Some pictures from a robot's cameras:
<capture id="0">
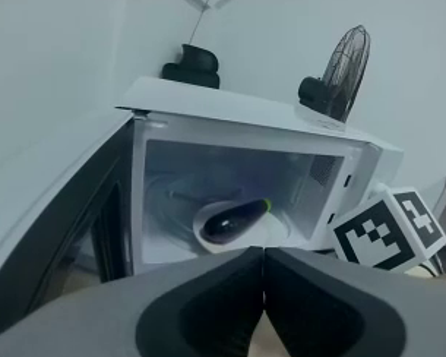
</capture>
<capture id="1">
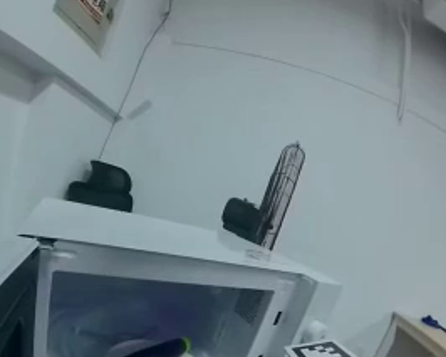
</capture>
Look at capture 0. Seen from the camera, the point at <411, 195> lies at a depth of 15.9 centimeters.
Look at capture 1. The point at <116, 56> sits 141.2 centimeters from the camera.
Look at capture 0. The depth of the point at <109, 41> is 95.4 centimeters.
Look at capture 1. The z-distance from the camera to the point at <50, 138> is 107.3 centimeters.
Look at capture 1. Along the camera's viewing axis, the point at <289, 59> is 179.9 centimeters out.
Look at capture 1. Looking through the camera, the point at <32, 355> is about 14.4 centimeters away.
